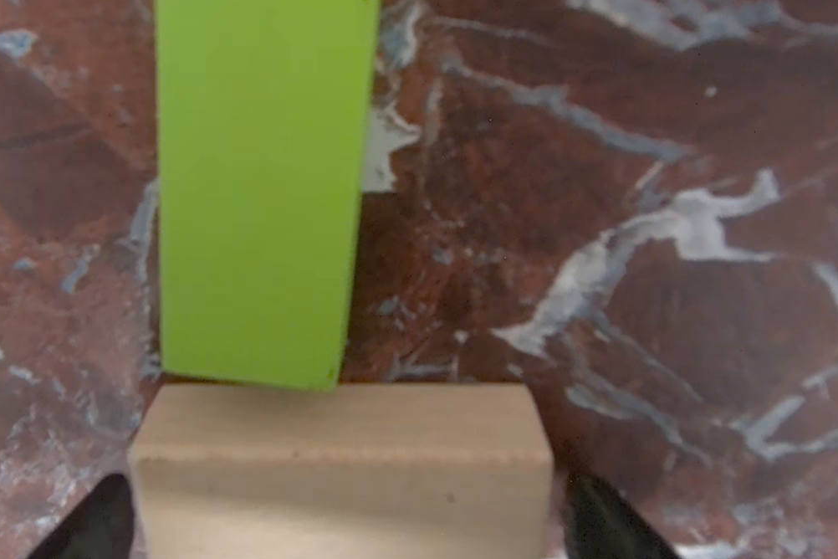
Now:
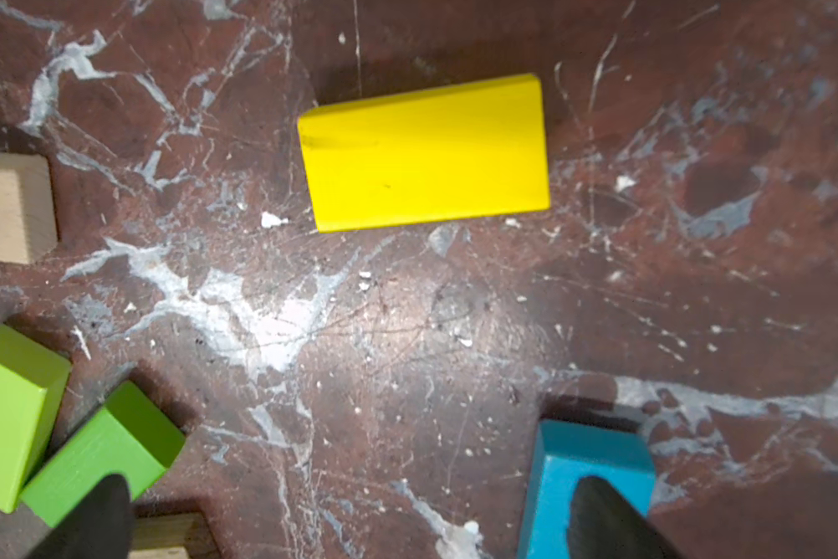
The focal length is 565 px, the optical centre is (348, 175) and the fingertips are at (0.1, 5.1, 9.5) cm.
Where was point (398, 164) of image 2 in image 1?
out of view
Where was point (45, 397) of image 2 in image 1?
out of view
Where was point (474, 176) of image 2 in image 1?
out of view
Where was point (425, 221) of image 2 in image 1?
out of view
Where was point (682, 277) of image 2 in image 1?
out of view
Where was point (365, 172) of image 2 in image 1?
out of view
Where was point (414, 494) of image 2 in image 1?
out of view
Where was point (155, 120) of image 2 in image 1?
[818, 346]
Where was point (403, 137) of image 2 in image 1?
out of view
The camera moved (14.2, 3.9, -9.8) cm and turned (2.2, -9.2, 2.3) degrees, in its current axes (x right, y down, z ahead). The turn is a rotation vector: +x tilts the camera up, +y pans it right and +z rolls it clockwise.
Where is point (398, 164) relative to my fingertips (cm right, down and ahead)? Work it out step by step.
Same point in image 1: out of view, so can't triangulate
Estimated depth ~ 14.3 cm
Right of the camera = (x - centre x) * depth / focal length = (398 - 348) * 14.3 / 565 = 1.3 cm
Down from the camera = (y - centre y) * depth / focal length = (164 - 175) * 14.3 / 565 = -0.3 cm
From the fingertips = (right, down, depth) - fingertips = (1.3, -0.3, 14.3) - (0.1, 5.1, 9.5) = (1.2, -5.4, 4.8) cm
Would the fingertips close on that exact spot? no
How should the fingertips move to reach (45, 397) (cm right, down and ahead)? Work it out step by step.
Same point in image 1: out of view, so can't triangulate
Estimated depth ~ 19.1 cm
Right of the camera ~ -10.2 cm
Down from the camera ~ 7.0 cm
From the fingertips = (right, down, depth) - fingertips = (-10.2, 7.0, 19.1) - (0.1, 5.1, 9.5) = (-10.3, 1.9, 9.6) cm
Would the fingertips close on that exact spot? no
